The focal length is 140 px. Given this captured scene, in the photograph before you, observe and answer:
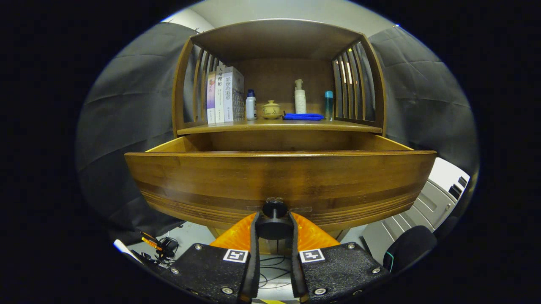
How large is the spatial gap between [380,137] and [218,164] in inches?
13.14

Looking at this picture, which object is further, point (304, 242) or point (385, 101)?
point (385, 101)

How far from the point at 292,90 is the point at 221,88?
328 millimetres

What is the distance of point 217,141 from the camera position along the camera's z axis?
415 millimetres

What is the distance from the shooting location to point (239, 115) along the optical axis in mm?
537

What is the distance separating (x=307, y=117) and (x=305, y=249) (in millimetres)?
468

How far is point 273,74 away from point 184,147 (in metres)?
0.54

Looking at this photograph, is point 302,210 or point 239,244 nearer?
point 239,244

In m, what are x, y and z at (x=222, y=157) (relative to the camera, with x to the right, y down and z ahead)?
(-0.052, 0.000, 0.132)

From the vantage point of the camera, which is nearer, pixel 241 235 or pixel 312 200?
pixel 241 235

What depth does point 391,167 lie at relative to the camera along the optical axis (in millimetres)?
125

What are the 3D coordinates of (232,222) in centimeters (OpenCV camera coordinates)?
(-5.6, 9.9, 16.1)

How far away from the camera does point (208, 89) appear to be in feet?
1.37

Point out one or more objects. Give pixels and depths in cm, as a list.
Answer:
- wooden drawer (279, 181): 13.7 cm
- blue cap (251, 93): 47.9 cm
- folded blue cloth (302, 116): 46.7 cm
- white pump bottle (300, 97): 51.0 cm
- countertop (279, 125): 29.7 cm
- teal bottle (329, 104): 51.4 cm

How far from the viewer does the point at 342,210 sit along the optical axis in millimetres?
147

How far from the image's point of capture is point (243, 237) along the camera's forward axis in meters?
0.09

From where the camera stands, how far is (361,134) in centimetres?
34.0

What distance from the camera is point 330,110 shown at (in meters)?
0.52
